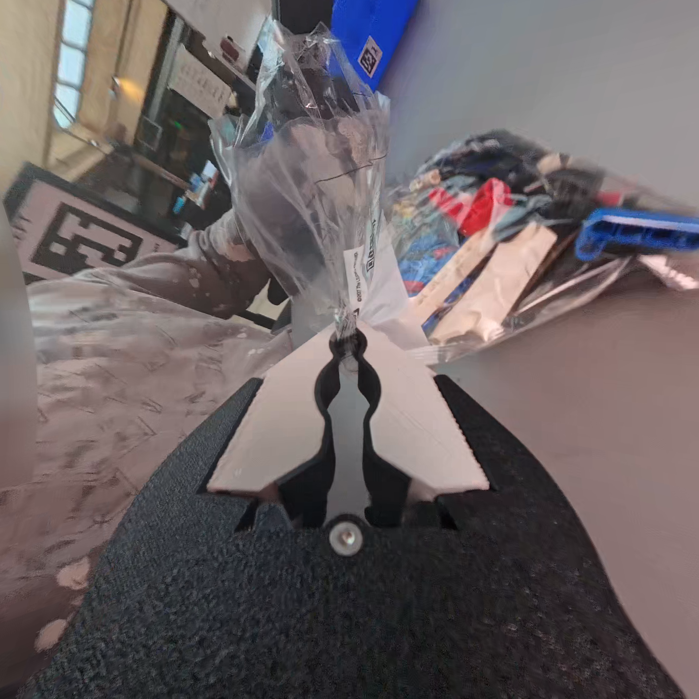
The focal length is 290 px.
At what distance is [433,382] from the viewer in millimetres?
93

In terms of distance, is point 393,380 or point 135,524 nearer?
point 135,524

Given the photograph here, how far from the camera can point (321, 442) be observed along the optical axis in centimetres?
7.4

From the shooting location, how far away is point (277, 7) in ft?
0.703

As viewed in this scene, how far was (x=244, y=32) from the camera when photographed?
1762 millimetres

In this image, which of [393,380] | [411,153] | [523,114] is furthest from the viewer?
[411,153]

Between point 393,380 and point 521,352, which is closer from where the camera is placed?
point 393,380

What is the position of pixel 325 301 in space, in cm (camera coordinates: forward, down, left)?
(12.4, -2.0, 1.0)

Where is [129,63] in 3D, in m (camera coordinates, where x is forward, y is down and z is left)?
(4.735, -4.623, 3.547)

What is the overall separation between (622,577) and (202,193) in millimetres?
4476

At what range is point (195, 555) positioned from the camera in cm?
5.0

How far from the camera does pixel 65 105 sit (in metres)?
4.452

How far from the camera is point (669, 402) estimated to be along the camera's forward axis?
102mm

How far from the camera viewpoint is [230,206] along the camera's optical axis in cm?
432.4

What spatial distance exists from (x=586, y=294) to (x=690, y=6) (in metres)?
0.159

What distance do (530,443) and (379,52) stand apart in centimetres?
58.8

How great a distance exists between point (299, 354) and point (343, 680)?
0.082 m

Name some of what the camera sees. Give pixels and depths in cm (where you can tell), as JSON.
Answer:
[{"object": "clear plastic bag", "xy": [314, 181]}, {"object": "blue box", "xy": [370, 42], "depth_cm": 43.3}]
